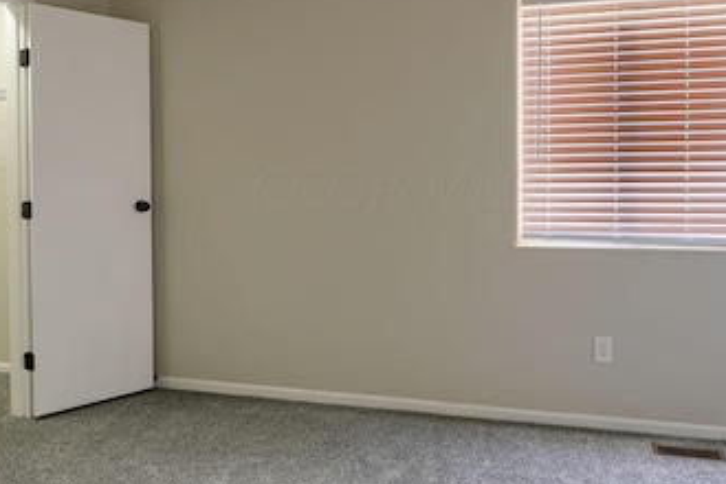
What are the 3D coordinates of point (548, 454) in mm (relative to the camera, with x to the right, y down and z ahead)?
(823, 923, 2929)

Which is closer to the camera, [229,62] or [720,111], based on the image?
[720,111]

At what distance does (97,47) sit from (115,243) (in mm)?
1055

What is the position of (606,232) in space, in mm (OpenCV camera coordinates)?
(1196, -54, 3166)

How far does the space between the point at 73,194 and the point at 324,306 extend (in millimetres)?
1425

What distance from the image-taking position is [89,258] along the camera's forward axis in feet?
11.7

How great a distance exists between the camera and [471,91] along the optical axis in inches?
127

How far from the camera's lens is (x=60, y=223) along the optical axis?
3.42 m

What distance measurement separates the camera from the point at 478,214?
3293 mm

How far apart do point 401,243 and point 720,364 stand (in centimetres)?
161

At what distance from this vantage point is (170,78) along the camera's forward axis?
3761 millimetres

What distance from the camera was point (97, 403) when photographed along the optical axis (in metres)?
3.66

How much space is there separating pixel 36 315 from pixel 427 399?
2.01m

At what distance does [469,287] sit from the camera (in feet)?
11.0

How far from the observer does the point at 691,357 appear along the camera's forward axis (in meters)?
3.04

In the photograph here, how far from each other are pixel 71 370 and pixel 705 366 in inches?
123

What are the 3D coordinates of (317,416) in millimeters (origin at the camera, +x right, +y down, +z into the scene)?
(-221, 877, 3435)

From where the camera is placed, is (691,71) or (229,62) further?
(229,62)

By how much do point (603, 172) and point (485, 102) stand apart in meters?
0.68

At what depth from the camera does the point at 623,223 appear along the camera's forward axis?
314 cm
